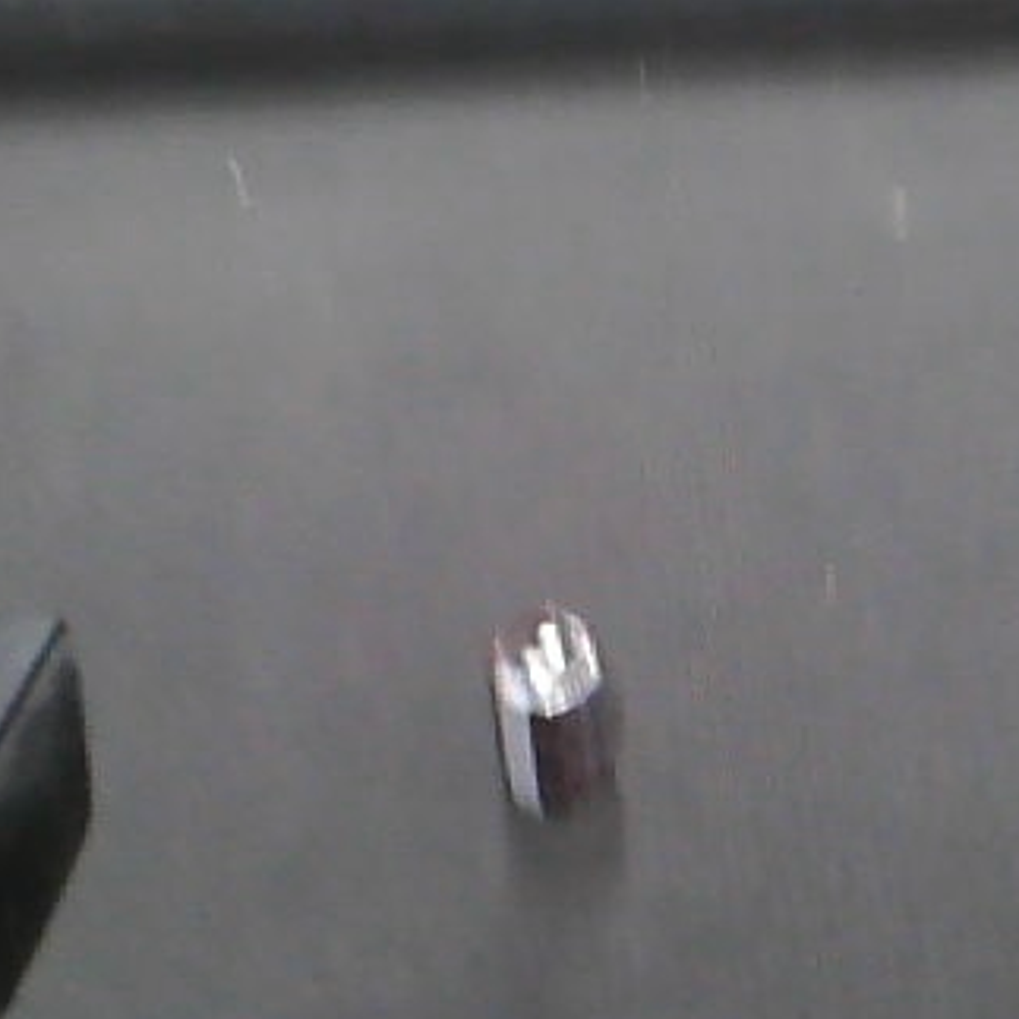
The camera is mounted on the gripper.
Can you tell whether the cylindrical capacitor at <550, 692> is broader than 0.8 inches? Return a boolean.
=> True
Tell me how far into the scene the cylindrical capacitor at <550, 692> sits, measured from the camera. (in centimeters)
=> ~39.5 centimeters
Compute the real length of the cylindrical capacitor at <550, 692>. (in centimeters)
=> ~5.1 centimeters
